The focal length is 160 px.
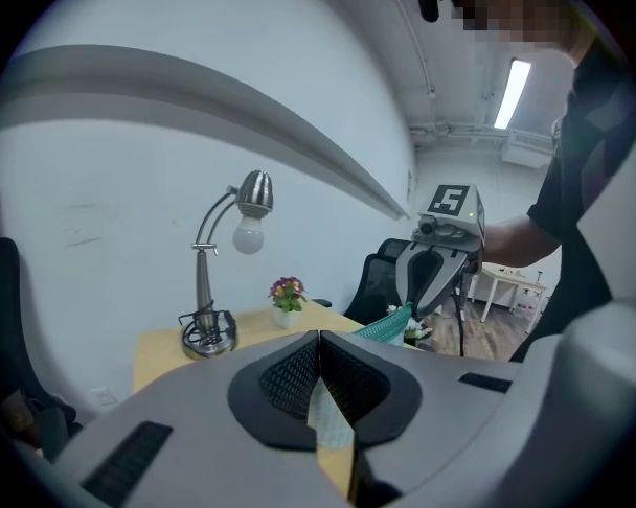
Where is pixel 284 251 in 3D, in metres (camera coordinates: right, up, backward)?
(-0.178, 0.014, -0.813)

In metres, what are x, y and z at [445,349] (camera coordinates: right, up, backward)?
(1.305, -0.993, -1.222)

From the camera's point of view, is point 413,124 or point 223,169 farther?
point 413,124

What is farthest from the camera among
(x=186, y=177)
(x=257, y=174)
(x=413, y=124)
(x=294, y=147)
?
(x=413, y=124)

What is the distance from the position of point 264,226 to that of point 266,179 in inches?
19.66

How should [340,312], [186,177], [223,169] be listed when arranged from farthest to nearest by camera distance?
[340,312], [223,169], [186,177]

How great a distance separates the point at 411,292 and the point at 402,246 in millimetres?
944

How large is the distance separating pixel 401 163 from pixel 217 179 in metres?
2.252

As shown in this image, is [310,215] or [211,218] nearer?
[211,218]

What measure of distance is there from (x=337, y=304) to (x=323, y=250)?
58.1cm

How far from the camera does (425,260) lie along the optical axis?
0.205m

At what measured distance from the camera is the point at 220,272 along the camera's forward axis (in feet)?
1.878

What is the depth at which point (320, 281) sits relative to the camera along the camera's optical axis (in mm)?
1112

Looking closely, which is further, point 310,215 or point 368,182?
point 368,182

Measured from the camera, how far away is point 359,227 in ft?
4.736

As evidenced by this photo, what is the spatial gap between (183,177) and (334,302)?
4.209ft

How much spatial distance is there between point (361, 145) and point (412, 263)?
107.7 cm

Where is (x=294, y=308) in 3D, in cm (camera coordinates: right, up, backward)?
(-6.5, -15.3, -42.3)

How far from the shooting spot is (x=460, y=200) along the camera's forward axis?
162mm

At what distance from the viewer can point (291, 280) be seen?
45.6 cm

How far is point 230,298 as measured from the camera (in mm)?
623

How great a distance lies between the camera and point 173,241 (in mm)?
422

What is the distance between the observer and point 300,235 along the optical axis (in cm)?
88.5
